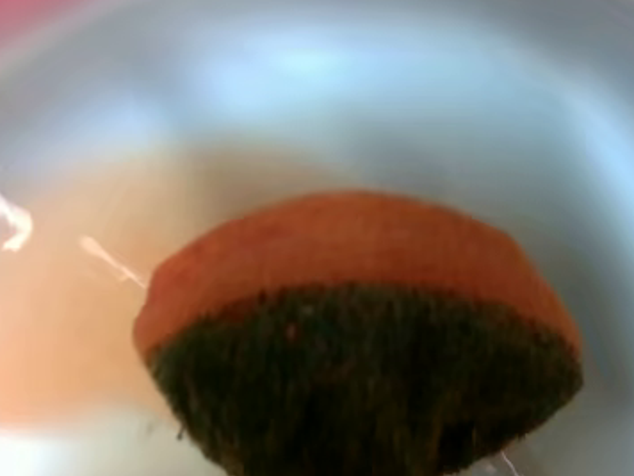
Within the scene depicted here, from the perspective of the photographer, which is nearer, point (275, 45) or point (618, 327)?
point (275, 45)

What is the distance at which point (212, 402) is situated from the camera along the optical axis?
73 mm

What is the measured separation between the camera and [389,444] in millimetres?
68

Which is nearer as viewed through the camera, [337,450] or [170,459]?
[337,450]

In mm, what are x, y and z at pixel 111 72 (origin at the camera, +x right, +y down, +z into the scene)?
(-28, -23, 82)

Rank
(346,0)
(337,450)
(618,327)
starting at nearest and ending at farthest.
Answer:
(337,450) → (346,0) → (618,327)

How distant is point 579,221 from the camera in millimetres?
104

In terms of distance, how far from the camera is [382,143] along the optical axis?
92 millimetres

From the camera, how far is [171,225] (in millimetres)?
87

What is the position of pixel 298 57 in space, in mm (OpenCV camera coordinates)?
(-3, -27, 87)

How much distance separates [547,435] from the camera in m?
0.113

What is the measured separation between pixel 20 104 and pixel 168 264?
0.094 ft

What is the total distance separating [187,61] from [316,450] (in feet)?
0.181

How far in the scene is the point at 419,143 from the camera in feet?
0.308

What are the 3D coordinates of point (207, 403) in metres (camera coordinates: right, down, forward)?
(-0.014, 0.021, 0.074)

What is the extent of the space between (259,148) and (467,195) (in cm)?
3.6

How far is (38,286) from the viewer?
0.280 ft

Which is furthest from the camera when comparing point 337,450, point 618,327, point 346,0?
point 618,327

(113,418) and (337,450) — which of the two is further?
(113,418)

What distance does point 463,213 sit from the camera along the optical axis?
0.324 ft

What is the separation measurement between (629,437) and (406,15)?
98 mm

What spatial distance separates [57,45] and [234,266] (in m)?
0.038
